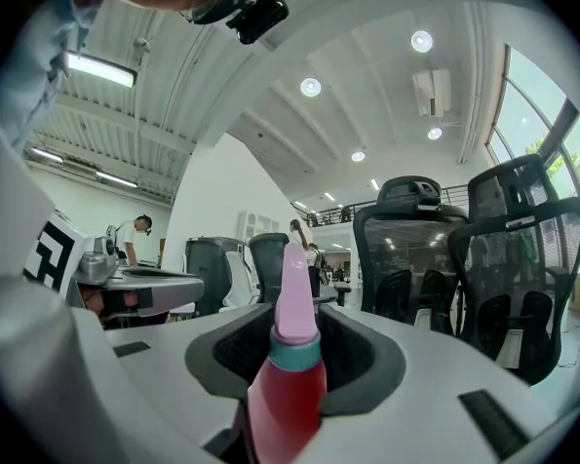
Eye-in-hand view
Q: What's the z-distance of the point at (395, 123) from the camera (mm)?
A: 3383 millimeters
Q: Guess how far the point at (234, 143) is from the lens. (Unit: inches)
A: 122.9 inches
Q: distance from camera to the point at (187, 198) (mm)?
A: 1678 millimeters
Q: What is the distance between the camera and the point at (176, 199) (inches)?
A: 61.9 inches
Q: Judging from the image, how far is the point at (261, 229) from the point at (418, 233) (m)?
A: 3.055 meters
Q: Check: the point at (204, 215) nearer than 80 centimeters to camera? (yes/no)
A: No
